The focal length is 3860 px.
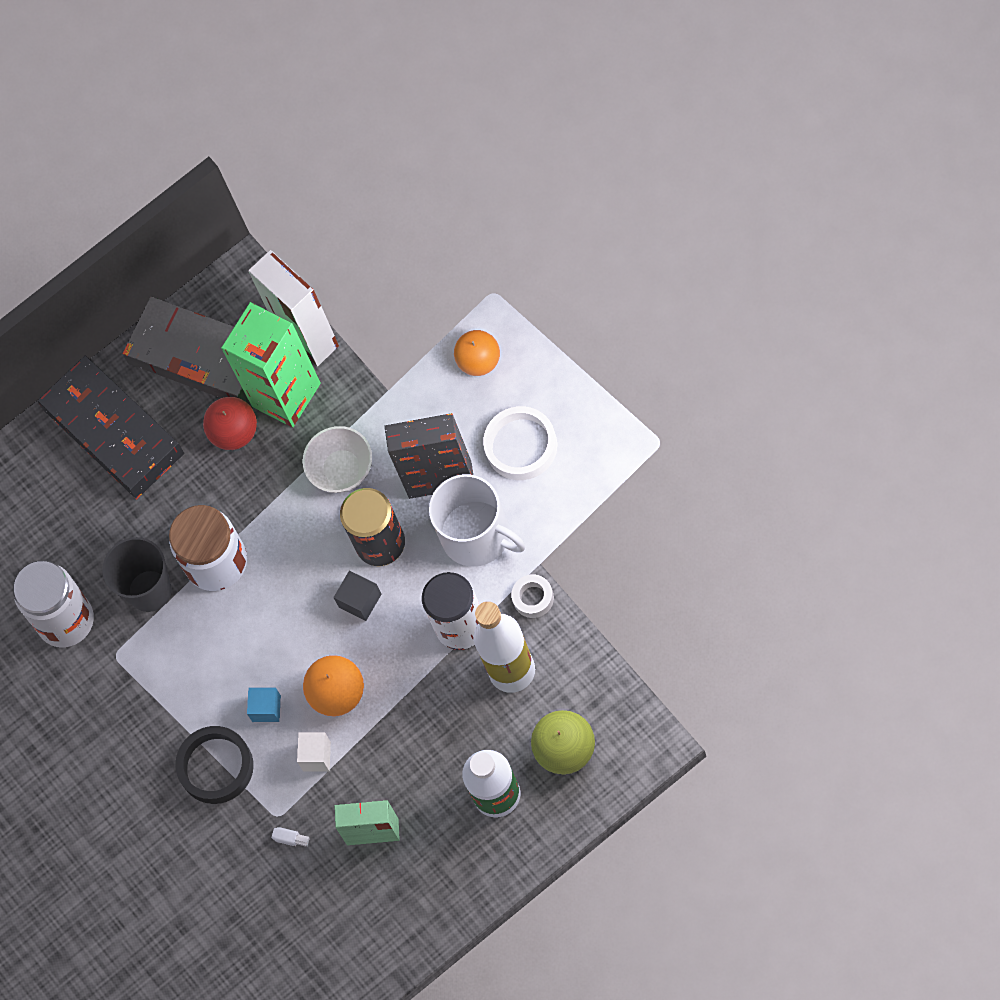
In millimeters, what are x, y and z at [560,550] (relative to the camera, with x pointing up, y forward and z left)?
(-78, 5959, -93)

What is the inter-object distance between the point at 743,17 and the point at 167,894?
2.04 metres

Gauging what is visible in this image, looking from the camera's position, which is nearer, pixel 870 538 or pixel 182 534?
pixel 182 534

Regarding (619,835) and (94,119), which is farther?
(94,119)

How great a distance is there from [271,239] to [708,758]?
3.703 feet

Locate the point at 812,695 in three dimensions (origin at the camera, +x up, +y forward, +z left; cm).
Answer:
(-29.5, 582.5, -47.2)

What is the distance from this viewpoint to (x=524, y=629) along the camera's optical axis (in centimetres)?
493.0

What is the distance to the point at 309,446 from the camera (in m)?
5.02

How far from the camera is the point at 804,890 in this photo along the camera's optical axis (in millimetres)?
5723

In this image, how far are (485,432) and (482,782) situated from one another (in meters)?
0.51

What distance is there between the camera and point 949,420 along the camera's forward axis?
19.513ft

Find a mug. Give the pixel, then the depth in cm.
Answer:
[471,521], 498.6 cm

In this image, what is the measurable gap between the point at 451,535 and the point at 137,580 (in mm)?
415

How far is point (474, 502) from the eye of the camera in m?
4.99

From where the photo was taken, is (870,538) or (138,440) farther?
(870,538)

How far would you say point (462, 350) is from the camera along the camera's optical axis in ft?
16.46

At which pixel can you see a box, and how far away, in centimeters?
(183,349), 508.9 centimeters

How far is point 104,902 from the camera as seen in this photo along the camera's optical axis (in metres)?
4.88

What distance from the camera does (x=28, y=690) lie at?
4991mm
